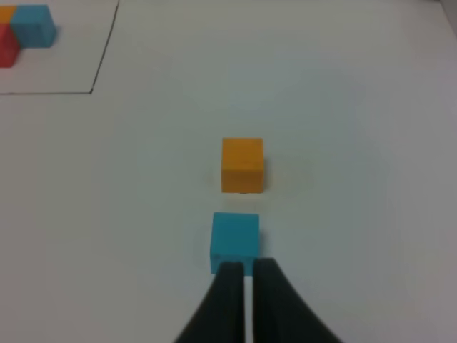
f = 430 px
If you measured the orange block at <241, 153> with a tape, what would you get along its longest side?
Approx. 5.5 centimetres

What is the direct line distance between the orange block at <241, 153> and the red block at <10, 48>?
Approx. 34.7 centimetres

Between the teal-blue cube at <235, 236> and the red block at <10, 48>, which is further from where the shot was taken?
The red block

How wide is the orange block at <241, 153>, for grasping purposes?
Approx. 3.9 centimetres

